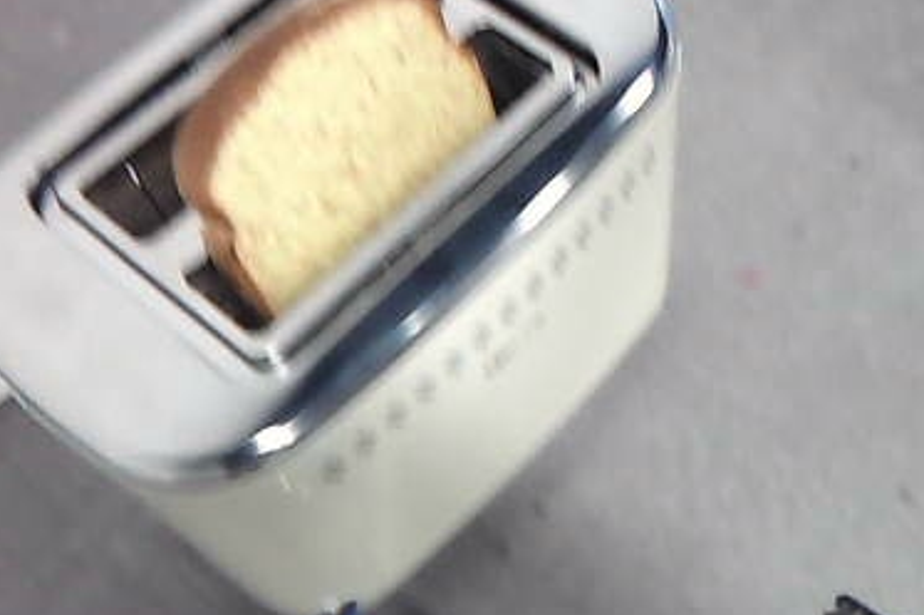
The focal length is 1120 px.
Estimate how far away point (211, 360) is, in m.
0.35
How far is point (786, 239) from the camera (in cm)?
57.5
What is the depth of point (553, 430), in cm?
50.7
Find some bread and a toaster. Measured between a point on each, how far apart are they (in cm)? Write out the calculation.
Bread: pixel (340, 112), depth ≈ 35.2 cm
Toaster: pixel (318, 445), depth ≈ 35.3 cm
Gap across the image ≈ 10.4 cm
Depth gap = 35.3 - 35.2 = 0.1 cm
Straight-line distance = √(gap across the image² + depth gap²) = √(10.4² + 0.1²) = 10.4 cm
